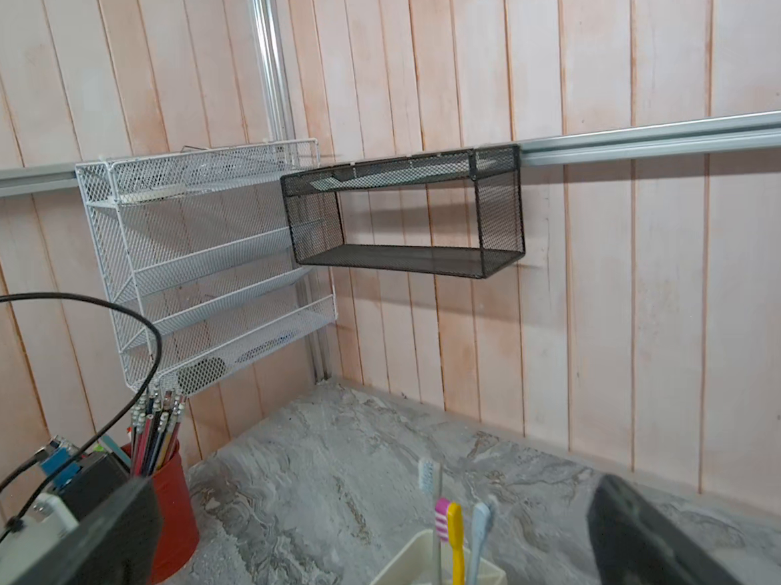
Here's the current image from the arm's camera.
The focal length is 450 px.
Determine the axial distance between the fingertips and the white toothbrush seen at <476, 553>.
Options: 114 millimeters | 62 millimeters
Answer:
114 millimeters
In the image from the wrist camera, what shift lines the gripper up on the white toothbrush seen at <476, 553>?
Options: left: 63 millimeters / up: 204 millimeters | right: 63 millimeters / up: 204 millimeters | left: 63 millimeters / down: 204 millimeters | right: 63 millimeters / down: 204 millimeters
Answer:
right: 63 millimeters / down: 204 millimeters
